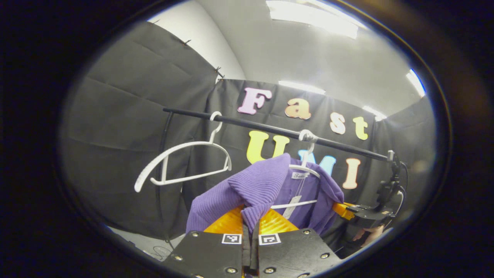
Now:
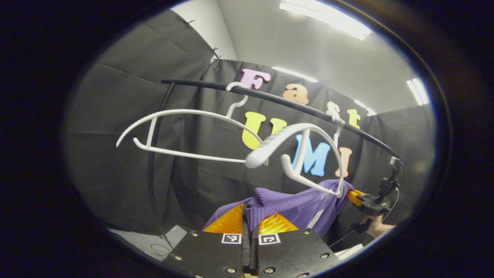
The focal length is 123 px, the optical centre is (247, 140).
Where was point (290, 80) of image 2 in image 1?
[292, 94]
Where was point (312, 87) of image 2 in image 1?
[314, 100]
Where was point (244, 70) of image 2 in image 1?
[247, 89]
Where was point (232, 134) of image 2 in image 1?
[237, 152]
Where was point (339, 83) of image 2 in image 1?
[345, 91]
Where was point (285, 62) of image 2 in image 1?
[289, 76]
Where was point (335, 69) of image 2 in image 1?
[339, 76]
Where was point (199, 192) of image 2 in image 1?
hidden
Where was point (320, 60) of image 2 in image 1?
[322, 69]
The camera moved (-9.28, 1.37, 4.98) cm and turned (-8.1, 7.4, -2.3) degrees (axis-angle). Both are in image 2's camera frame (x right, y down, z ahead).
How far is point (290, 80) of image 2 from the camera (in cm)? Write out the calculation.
In image 1: (292, 94)
Lens distortion: too large to triangulate
Depth ≈ 102.2 cm
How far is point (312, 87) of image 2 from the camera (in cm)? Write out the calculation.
In image 1: (314, 100)
Lens distortion: too large to triangulate
Depth ≈ 100.6 cm
